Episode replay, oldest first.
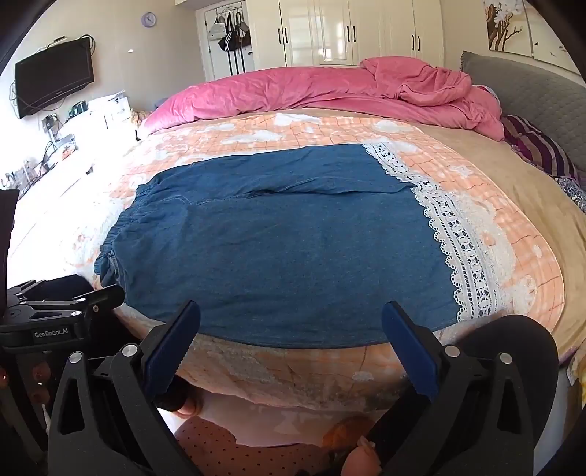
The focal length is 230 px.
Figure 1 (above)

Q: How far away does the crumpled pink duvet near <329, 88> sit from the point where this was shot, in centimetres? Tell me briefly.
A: It's 76 cm away.
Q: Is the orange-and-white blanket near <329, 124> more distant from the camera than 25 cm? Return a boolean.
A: True
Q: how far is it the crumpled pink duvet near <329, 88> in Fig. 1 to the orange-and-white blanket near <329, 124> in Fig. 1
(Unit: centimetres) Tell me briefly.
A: Roughly 37 cm.
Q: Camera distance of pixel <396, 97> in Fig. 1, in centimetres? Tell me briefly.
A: It's roughly 68 cm from the lens.
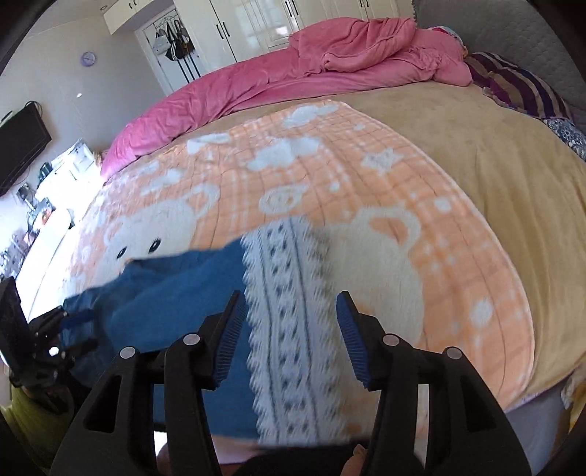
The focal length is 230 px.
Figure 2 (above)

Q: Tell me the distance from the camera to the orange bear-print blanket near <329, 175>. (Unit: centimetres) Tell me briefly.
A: Roughly 31 cm from the viewpoint.
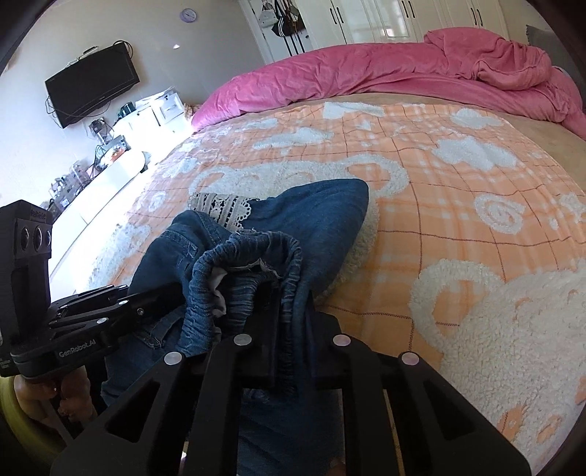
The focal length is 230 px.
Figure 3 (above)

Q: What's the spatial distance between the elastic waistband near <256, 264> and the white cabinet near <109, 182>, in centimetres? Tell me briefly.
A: Close to 151 cm.
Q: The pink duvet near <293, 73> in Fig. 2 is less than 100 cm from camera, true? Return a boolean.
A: True
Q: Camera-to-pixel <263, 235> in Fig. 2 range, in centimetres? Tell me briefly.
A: Approximately 21 cm.
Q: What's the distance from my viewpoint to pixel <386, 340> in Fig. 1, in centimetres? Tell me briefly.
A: The depth is 17 cm.
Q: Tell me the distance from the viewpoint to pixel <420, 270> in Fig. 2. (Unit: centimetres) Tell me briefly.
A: Depth: 18 cm.
